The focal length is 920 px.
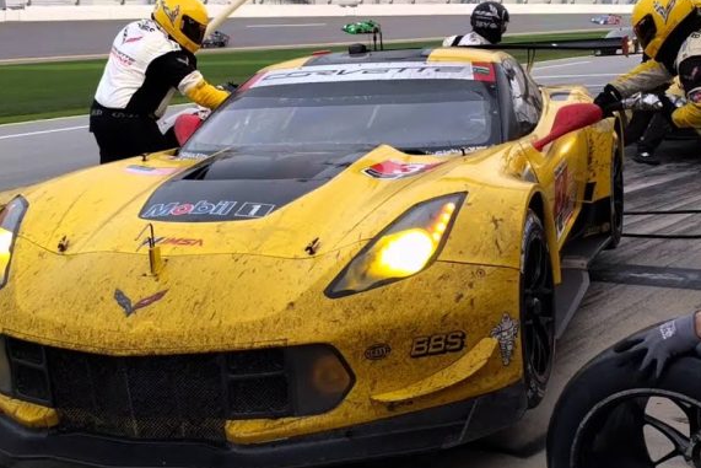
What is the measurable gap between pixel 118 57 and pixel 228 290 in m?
3.35

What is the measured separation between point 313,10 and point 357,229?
4359cm

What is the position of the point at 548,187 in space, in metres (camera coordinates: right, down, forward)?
(0.86, -0.20, 3.99)

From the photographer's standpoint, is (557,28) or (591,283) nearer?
(591,283)

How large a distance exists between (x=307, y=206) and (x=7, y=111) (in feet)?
40.6

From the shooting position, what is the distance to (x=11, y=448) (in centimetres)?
280

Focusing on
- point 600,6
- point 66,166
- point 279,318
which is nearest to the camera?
point 279,318

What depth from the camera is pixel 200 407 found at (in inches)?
104

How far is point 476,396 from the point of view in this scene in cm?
276

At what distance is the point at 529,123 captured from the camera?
4.42m

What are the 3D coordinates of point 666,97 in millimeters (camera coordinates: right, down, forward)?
(1666, -719, 4850)

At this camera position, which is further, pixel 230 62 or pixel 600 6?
pixel 600 6

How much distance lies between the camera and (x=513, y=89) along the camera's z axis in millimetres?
4630

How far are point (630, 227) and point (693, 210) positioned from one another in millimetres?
625

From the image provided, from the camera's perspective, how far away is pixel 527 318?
10.3 ft

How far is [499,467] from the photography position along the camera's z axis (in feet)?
10.0

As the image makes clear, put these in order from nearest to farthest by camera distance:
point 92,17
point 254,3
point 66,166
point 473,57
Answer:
point 473,57 → point 66,166 → point 92,17 → point 254,3

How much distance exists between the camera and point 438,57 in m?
4.86

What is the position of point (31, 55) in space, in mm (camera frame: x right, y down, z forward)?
(-8929, -4981, 25730)

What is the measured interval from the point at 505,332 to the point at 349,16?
4199cm

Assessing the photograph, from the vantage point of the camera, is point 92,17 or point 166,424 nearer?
point 166,424

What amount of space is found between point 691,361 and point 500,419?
759mm

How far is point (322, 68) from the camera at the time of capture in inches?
192
